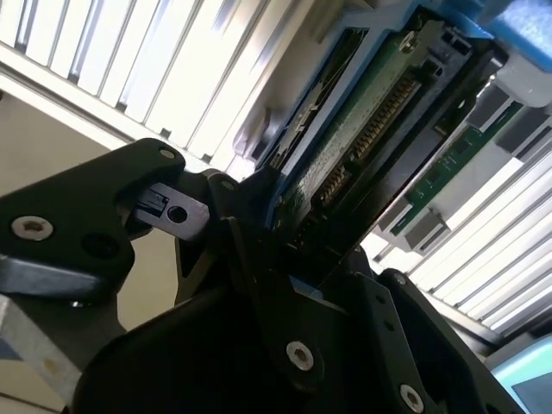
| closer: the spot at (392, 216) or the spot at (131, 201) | The spot at (131, 201). |
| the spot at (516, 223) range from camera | 32.5 centimetres. |
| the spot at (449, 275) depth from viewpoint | 36.8 centimetres. |
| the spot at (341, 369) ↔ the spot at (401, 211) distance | 24.9 centimetres. |
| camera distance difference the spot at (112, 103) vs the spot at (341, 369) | 22.1 centimetres. |
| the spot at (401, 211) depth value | 30.2 centimetres. |
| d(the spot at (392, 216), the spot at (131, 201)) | 25.8 centimetres. |
